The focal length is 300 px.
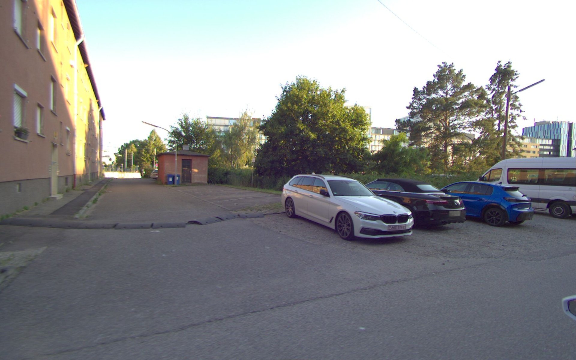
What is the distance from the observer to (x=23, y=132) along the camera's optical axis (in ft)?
28.3

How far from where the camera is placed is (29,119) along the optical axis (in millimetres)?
9592

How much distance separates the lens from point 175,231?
7.11 meters

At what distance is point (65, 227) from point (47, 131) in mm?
7398

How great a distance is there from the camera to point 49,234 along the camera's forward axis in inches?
253

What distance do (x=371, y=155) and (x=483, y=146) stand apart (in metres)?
20.6

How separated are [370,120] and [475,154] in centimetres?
2215

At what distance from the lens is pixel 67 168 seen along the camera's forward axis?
17.0m

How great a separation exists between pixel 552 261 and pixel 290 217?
6372 millimetres

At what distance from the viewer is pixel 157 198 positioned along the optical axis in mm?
14398

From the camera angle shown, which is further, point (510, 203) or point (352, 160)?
point (352, 160)

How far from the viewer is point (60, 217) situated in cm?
814

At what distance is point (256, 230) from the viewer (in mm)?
7558

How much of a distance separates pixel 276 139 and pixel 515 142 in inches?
1571

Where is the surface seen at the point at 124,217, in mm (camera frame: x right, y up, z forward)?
(-5029, -1013, 8961)

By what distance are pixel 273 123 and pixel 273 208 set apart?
1677cm

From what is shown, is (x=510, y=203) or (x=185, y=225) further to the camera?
(x=510, y=203)

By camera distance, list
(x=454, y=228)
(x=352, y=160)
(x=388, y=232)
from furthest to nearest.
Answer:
(x=352, y=160) > (x=454, y=228) > (x=388, y=232)

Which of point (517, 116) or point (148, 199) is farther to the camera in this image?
point (517, 116)

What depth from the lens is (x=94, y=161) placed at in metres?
35.6

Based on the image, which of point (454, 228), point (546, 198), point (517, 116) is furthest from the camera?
point (517, 116)

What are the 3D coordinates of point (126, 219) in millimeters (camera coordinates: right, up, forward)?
(-4654, -1025, 8390)

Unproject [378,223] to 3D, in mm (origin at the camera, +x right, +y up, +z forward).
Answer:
(2031, -906, 6801)
